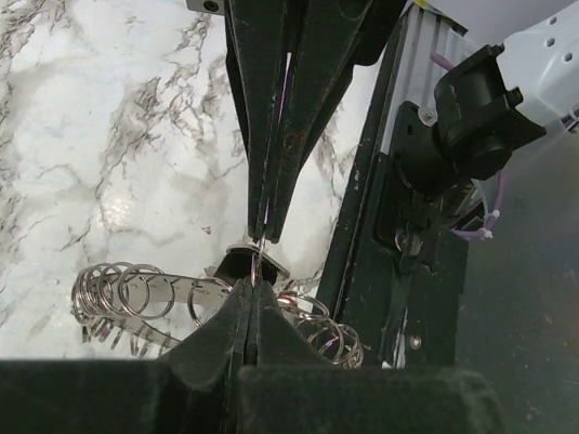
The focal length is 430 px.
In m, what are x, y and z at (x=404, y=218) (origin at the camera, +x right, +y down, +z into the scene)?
(0.116, 0.001, 0.435)

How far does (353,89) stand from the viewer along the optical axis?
498 mm

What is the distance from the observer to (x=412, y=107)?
51.8 centimetres

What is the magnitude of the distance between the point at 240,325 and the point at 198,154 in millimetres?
294

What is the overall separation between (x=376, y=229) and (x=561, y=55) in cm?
19.8

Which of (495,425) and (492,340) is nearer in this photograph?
(495,425)

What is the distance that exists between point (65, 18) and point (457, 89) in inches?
13.69

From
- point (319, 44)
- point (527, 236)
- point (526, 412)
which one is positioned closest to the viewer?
point (319, 44)

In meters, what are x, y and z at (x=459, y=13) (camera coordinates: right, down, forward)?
(0.243, -0.291, 0.628)

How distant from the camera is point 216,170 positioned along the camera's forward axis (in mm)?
375

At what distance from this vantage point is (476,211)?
501 mm

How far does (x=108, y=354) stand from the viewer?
279 millimetres

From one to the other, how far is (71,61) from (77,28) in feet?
0.123

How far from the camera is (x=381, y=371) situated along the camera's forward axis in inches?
1.31

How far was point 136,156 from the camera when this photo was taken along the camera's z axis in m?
0.348

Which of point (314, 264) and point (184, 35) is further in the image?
point (184, 35)

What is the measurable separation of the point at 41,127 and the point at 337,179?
0.266 m

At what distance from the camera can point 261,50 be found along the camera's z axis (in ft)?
0.391

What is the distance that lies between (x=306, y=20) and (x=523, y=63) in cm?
28.1

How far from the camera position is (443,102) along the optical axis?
0.382 metres

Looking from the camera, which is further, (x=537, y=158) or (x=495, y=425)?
(x=537, y=158)

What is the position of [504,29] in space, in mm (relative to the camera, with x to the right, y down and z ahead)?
(306, -266, 623)

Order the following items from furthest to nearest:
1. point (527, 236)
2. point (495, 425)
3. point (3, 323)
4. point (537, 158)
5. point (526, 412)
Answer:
point (537, 158) → point (527, 236) → point (526, 412) → point (3, 323) → point (495, 425)
